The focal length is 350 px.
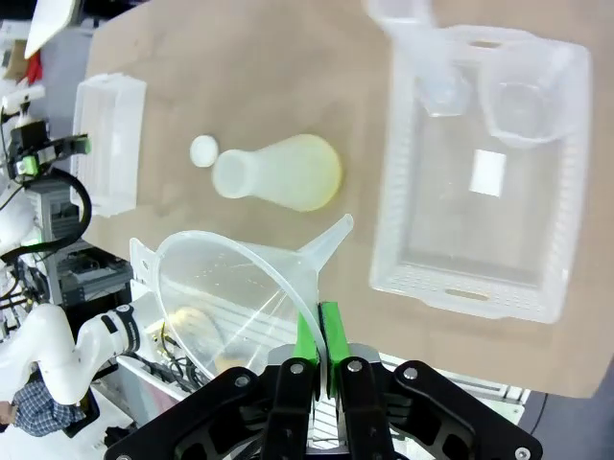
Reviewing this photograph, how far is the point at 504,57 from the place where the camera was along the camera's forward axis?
12.84 inches

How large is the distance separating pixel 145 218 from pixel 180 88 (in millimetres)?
276

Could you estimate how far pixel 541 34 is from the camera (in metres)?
0.298

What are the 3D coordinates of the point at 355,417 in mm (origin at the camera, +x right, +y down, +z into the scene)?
(12, 48, 81)

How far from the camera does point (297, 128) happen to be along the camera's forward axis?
0.472 meters

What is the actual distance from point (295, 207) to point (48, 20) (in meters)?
1.345

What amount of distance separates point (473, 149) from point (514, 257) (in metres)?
0.139

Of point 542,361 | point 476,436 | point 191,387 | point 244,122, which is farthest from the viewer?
point 191,387

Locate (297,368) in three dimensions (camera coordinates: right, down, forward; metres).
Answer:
(-0.003, 0.041, 0.099)

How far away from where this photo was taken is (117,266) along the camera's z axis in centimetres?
197.7

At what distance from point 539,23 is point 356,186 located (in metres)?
0.328

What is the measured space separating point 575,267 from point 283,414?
409mm

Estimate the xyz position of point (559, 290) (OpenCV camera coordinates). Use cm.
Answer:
(25.4, 5.8, 28.3)

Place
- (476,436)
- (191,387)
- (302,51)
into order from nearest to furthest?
(476,436), (302,51), (191,387)

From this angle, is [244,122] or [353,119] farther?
[244,122]

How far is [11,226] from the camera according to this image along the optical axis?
0.481 meters

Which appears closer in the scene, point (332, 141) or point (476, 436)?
point (476, 436)

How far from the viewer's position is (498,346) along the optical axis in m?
0.386

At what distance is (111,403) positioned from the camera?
2.647 metres

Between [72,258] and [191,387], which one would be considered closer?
[191,387]

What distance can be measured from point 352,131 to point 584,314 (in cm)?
38.7

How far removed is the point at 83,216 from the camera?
23.34 inches

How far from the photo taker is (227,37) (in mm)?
501
